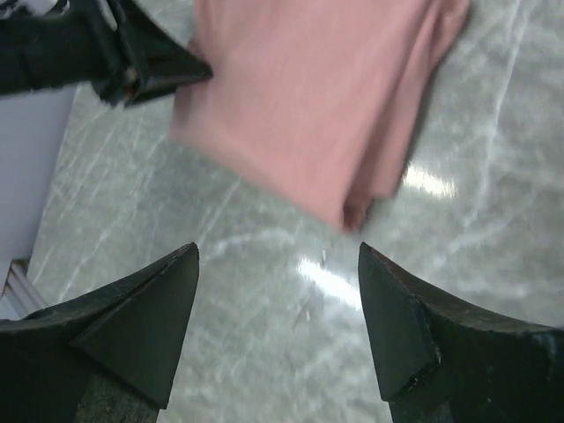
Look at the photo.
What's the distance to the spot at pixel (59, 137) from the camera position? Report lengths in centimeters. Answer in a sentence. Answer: The distance between the lens and the spot at pixel (59, 137) is 60.0 centimeters.
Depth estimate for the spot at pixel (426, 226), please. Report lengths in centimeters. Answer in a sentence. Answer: Measured from the camera, the spot at pixel (426, 226) is 26.5 centimeters away.
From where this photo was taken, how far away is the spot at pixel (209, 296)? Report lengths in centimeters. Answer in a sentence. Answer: The estimated depth of the spot at pixel (209, 296) from the camera is 37.7 centimeters.
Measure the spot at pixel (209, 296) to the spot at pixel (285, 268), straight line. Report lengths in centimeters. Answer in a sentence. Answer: The actual distance between the spot at pixel (209, 296) and the spot at pixel (285, 268) is close to 10.5 centimeters.
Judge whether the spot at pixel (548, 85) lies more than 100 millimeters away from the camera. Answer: yes
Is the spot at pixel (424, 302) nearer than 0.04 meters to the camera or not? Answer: no
